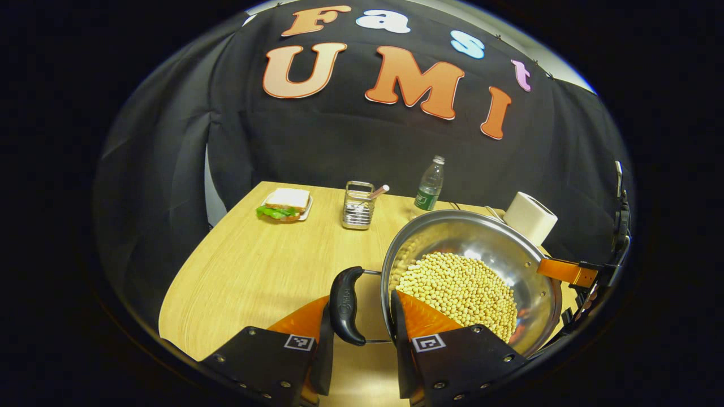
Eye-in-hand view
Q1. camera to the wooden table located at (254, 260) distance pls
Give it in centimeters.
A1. Looks like 30.5 cm.

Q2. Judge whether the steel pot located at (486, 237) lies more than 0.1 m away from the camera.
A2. Yes

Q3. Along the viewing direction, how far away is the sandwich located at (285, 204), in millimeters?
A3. Depth: 420 mm.

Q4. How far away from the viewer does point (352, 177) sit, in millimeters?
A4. Approximately 747 mm.

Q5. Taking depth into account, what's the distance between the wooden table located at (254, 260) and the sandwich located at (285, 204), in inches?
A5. roughly 6.9 in

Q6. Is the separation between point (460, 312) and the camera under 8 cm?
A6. No

